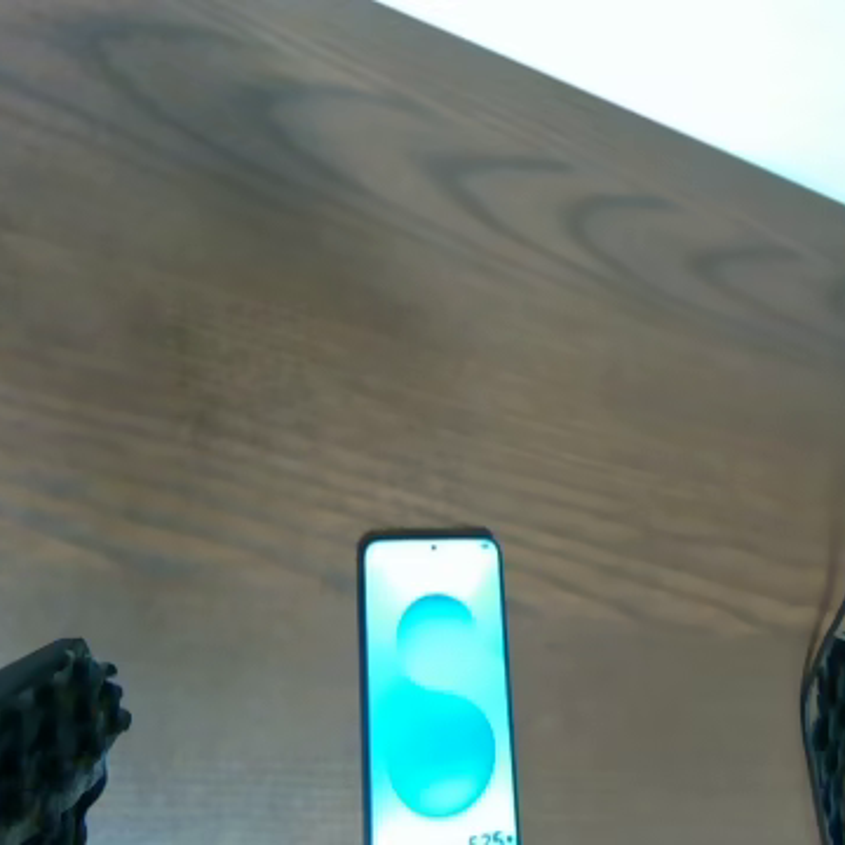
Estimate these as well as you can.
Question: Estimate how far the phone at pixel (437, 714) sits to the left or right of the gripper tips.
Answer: Left by 1.6 centimetres

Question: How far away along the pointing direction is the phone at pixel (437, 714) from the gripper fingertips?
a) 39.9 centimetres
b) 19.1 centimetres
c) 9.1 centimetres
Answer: b

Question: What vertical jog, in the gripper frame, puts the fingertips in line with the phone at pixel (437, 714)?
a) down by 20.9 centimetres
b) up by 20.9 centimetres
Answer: a

